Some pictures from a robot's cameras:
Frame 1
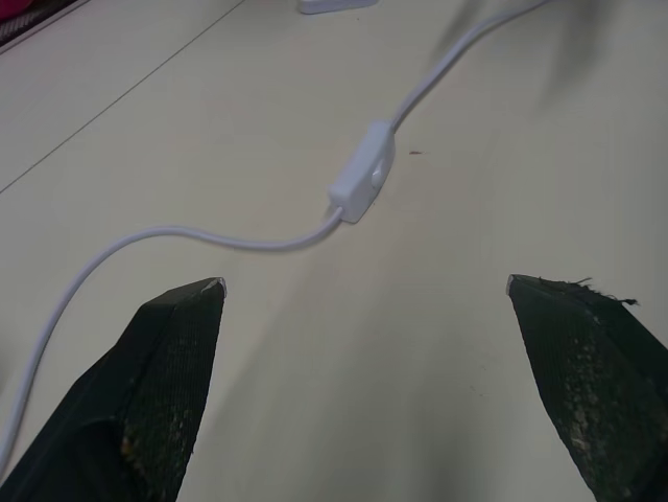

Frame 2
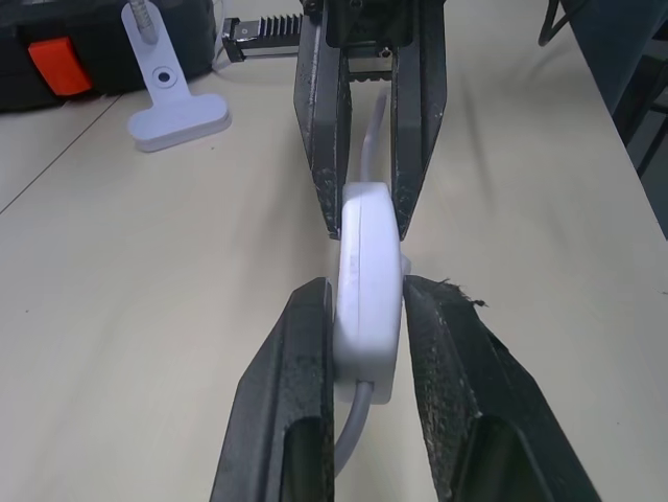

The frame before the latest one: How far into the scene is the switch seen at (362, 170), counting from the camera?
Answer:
21.3 cm
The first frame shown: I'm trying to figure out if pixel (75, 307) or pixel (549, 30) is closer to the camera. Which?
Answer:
pixel (75, 307)
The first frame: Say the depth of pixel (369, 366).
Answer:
17.5 cm
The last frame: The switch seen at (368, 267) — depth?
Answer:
9.1 cm
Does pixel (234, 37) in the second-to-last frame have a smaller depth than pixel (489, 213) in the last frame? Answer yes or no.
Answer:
no
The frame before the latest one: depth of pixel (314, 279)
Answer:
20.5 cm
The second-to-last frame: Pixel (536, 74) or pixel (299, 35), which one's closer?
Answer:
pixel (536, 74)
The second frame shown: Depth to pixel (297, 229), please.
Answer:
23.0 cm
